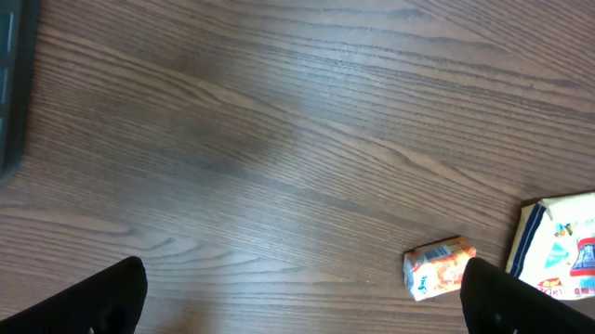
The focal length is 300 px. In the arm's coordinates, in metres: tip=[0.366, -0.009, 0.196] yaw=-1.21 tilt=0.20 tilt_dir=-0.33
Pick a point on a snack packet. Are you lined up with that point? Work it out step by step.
Snack packet: pixel (434, 263)
Going straight down, the gripper lands at: (269, 139)
Error right in the image ≈ 0.173 m
Error up in the image ≈ -0.133 m
Image right, in the arm's axes = (cos(yaw), sin(yaw)) = (cos(-1.21), sin(-1.21)) = (0.353, -0.936)
Image up, in the arm's axes = (-sin(yaw), cos(yaw)) = (0.936, 0.353)
Move = error right * image right + error up * image up = 0.173 * (0.353, -0.936) + (-0.133) * (0.936, 0.353) = (-0.063, -0.209) m
Target = tip + move = (0.366, -0.009) + (-0.063, -0.209) = (0.303, -0.218) m
Length of the move = sqrt((-0.063)^2 + (-0.209)^2) = 0.218 m
Lined up (within 0.02 m)? 0.218 >= 0.02, so no
